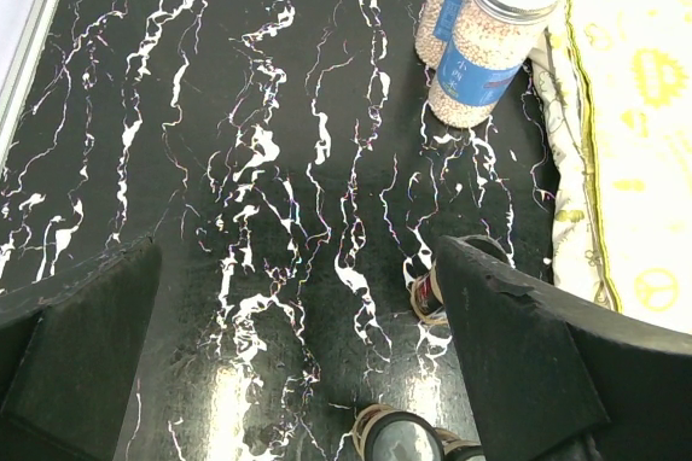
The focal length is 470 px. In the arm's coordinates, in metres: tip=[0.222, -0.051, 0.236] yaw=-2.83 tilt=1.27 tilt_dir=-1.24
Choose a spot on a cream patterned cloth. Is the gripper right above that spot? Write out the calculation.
Cream patterned cloth: at (612, 60)
Where the gripper would land: (314, 328)
Error right in the picture ≈ 0.266 m
Error up in the picture ≈ 0.229 m
Picture right, in the arm's axes = (cos(yaw), sin(yaw)) = (cos(-2.83), sin(-2.83)) = (-0.952, -0.307)
Picture up, in the arm's axes = (-sin(yaw), cos(yaw)) = (0.307, -0.952)
Move = error right × picture right + error up × picture up = 0.266 × (-0.952, -0.307) + 0.229 × (0.307, -0.952) = (-0.183, -0.300) m
Goal = tip + move = (0.222, -0.051) + (-0.183, -0.300) = (0.039, -0.351) m
Length of the move = √((-0.183)² + (-0.300)²) = 0.351 m
Lined up (within 0.02 m)? 0.351 ≥ 0.02, so no
